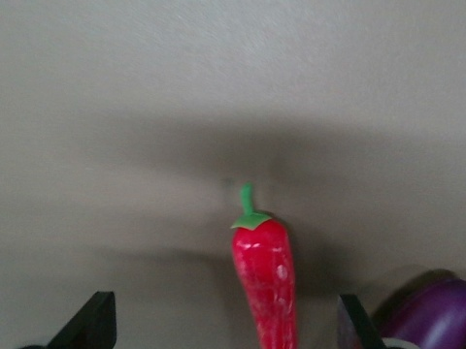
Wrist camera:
> To shove the eggplant toward the middle of the image, which side of it do you press on, left or right?
right
> Trading the positions of the chili @ (266, 296) and the eggplant, which of them, the chili @ (266, 296) or the eggplant, moves to the left?
the eggplant
